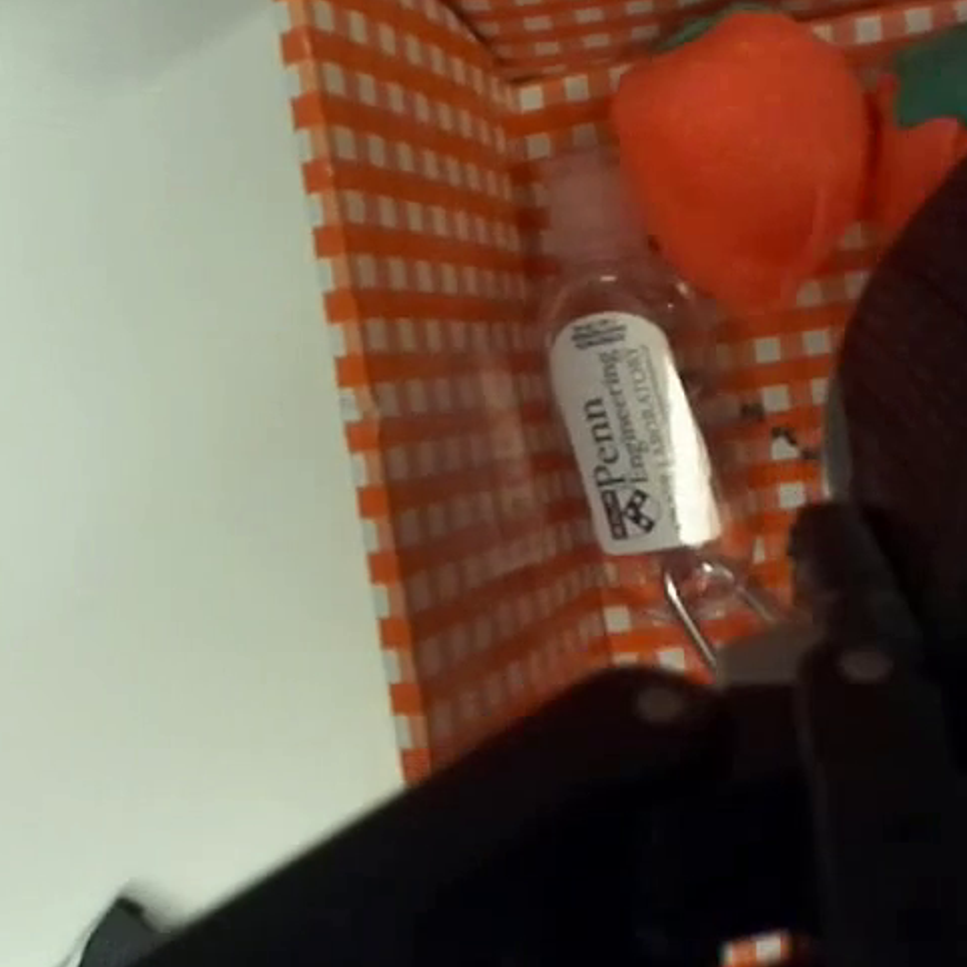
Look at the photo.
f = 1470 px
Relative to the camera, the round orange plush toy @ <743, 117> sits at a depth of 27.9 cm.
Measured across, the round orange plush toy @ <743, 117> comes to 4.8 cm.
